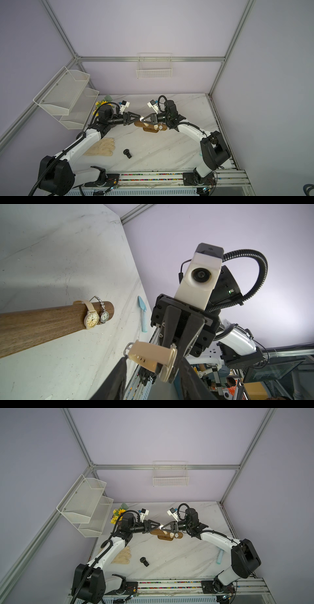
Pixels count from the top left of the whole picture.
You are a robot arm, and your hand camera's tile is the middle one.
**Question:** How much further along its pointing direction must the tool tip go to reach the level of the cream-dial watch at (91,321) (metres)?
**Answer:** 0.130 m

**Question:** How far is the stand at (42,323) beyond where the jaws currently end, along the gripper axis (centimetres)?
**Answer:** 7.1 cm

